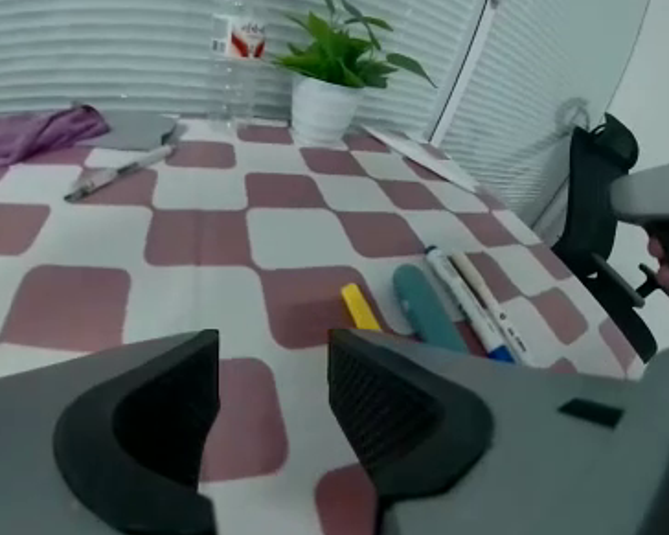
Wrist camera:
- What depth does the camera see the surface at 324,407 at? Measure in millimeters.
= 163
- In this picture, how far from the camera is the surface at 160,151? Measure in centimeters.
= 25.2
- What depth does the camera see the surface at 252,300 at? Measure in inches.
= 7.6
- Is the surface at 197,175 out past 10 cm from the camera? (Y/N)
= Y
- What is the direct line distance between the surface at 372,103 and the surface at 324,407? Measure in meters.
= 0.530
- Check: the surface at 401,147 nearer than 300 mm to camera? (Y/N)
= N
